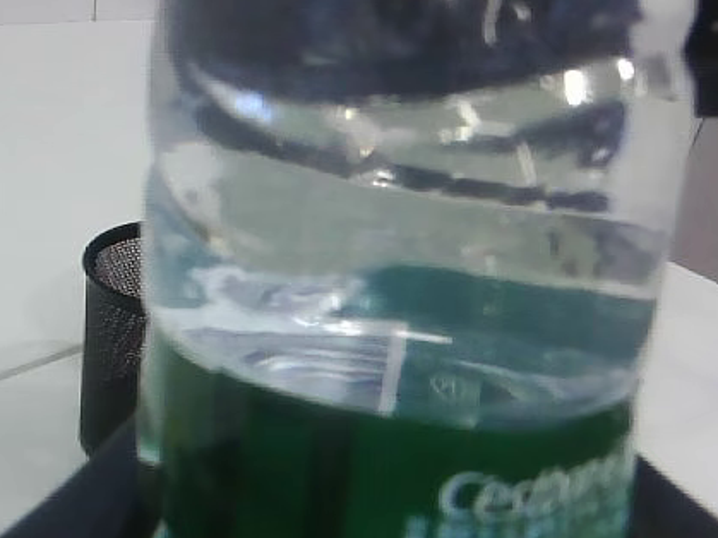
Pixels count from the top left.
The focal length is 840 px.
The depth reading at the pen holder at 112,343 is 37.7 cm.
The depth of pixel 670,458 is 51.2 cm.
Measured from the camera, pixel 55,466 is 41.0 cm away.
